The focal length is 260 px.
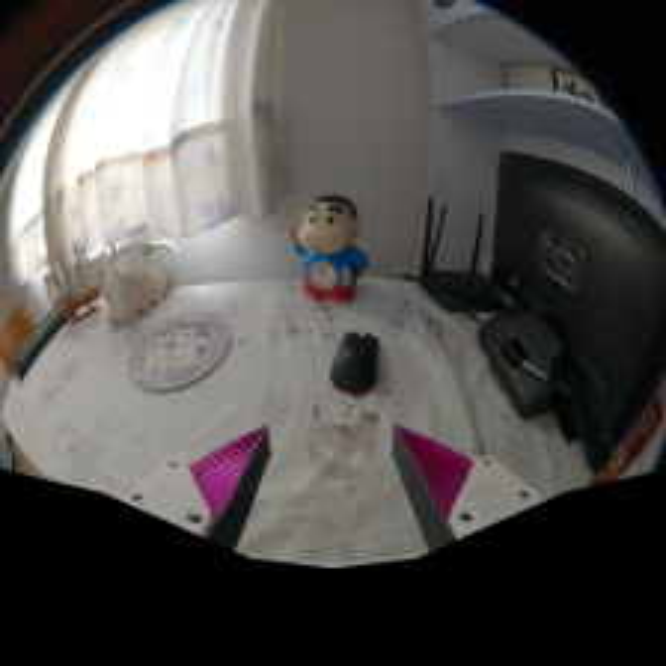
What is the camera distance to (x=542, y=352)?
309 millimetres

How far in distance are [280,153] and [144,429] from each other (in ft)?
2.592

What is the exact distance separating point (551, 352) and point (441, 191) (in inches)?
23.76

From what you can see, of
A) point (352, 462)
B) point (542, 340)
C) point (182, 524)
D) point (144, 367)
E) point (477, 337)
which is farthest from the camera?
point (477, 337)

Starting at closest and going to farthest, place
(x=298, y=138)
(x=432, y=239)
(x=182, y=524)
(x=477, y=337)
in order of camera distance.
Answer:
(x=182, y=524)
(x=477, y=337)
(x=432, y=239)
(x=298, y=138)

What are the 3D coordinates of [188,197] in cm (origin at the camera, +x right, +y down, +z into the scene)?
(-39.2, -36.4, 55.4)

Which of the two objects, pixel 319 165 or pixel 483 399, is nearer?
pixel 483 399

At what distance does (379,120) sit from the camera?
0.579 metres

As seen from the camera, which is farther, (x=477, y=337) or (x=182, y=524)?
(x=477, y=337)

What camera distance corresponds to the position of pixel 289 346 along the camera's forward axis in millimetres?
440

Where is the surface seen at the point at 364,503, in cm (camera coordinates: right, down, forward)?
(3.4, 18.7, 23.6)

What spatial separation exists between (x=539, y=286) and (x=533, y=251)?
0.206 feet

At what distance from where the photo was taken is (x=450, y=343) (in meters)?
0.456

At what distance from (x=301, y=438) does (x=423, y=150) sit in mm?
838

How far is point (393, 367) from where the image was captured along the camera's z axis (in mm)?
408

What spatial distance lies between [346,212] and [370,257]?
43.3 centimetres

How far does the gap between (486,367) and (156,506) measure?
0.485 meters

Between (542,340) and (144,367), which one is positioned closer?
(542,340)

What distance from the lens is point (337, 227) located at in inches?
17.38

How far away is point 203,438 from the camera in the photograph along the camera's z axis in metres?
0.289

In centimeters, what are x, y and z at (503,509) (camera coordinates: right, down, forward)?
(5.7, 6.0, 5.6)

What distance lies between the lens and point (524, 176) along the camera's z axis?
0.297 meters

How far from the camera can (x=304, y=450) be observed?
292 millimetres
